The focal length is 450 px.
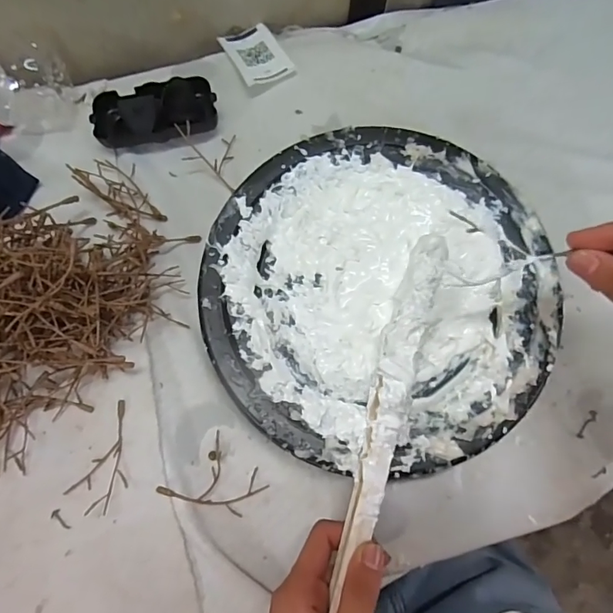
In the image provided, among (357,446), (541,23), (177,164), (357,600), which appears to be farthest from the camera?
(541,23)

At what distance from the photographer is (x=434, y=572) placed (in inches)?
17.19

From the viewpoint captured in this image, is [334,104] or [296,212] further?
[334,104]

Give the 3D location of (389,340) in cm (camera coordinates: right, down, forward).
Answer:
(5.9, 2.4, 31.7)

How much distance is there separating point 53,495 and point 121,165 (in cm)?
28.8

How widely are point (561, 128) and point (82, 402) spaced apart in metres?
0.51

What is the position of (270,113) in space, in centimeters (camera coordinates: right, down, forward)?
(-3.4, -18.4, 42.7)

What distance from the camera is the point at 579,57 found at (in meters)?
0.47

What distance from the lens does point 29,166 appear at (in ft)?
1.34

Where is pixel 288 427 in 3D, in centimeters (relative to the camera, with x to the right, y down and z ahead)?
(-1.3, 8.7, 32.2)

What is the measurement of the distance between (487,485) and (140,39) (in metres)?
0.52

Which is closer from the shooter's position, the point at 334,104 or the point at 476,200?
the point at 476,200

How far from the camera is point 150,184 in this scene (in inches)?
16.13

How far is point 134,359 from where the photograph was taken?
0.36m

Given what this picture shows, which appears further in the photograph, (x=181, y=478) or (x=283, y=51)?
(x=283, y=51)

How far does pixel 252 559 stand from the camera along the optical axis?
33.7 centimetres

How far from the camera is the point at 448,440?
31.4cm

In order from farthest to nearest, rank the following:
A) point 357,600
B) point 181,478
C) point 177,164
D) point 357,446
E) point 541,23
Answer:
point 541,23 > point 177,164 > point 181,478 > point 357,446 > point 357,600

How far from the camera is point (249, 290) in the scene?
1.133ft

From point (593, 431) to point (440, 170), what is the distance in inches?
9.71

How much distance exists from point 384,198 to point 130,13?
30.2 cm

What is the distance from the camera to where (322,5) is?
1.527 feet

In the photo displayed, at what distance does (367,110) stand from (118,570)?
444 millimetres
